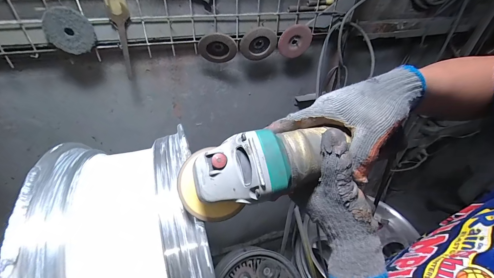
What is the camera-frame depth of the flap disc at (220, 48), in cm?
57.4
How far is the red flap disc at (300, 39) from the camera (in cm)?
62.8
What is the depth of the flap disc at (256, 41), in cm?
59.5
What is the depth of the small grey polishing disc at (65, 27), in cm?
46.7
